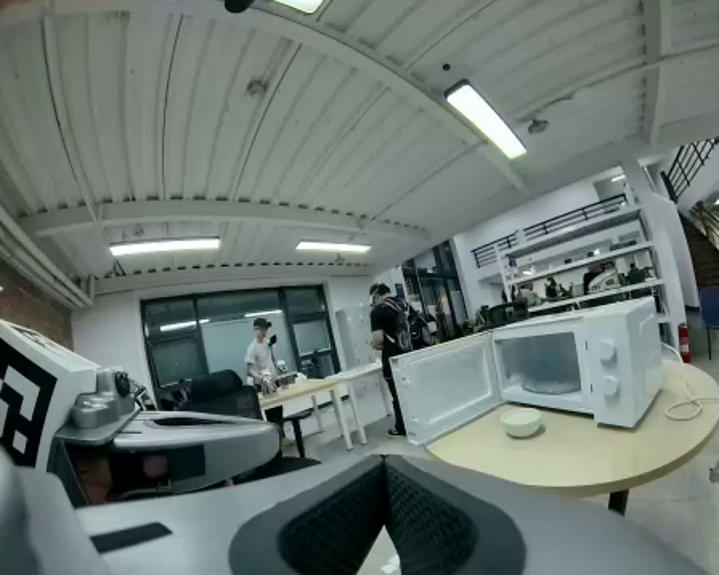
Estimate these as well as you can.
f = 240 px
Q: hey which is further back, the point at <276, 228> or the point at <241, 322>
A: point at <241, 322>
Q: How do the point at <227, 387> and the point at <426, 241> compare, which is closer to the camera?
A: point at <227, 387>
Q: the point at <365, 230> further than 800 cm from cam
A: Nope
